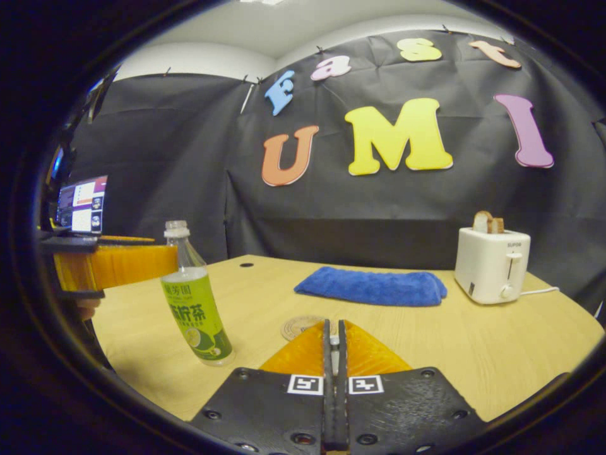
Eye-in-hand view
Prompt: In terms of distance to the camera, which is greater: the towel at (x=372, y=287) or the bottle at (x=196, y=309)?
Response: towel

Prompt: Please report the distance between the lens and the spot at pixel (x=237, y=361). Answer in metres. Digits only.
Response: 0.217

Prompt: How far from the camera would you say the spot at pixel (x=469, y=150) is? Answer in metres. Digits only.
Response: 0.404

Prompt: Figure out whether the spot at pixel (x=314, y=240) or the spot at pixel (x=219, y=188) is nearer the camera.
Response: spot at pixel (x=314, y=240)

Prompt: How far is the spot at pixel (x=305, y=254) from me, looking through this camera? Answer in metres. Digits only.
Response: 0.832

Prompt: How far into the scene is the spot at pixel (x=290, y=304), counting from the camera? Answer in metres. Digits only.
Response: 0.429

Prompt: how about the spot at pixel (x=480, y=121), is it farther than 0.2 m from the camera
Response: yes

